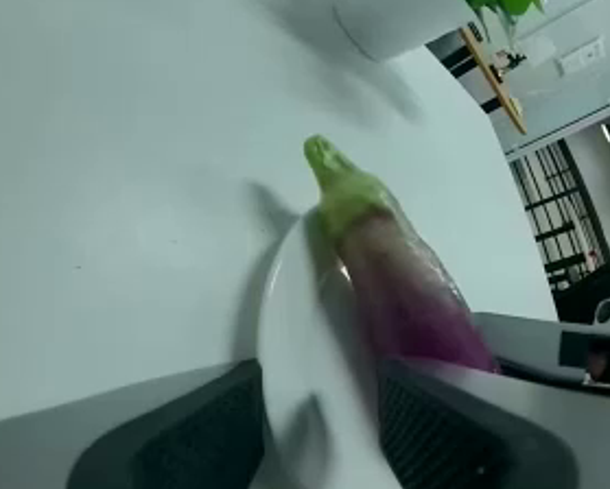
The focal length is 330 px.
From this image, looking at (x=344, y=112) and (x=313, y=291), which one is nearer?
(x=313, y=291)

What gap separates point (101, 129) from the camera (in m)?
0.098

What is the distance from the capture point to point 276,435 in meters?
0.110

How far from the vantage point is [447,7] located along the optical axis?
0.205 meters

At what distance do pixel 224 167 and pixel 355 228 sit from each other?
58 millimetres

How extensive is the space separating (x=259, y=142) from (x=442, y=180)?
20.9cm

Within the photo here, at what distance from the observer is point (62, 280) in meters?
0.081

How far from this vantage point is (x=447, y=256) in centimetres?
24.3

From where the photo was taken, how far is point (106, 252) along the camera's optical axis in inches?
3.57

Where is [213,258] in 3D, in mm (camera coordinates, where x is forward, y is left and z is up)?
(115, 32, -5)

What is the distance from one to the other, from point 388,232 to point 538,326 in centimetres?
11.8

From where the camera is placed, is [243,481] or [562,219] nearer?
[243,481]

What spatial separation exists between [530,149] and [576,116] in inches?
27.34

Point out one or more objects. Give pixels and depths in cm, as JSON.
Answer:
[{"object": "plate", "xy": [300, 387], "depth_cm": 11.7}, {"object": "eggplant", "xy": [403, 289], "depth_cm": 11.9}]

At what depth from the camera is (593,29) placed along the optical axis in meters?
1.820

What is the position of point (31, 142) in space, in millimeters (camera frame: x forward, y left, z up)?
(81, 83, 28)

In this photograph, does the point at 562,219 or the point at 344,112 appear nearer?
the point at 344,112

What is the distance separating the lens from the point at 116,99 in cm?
10.4
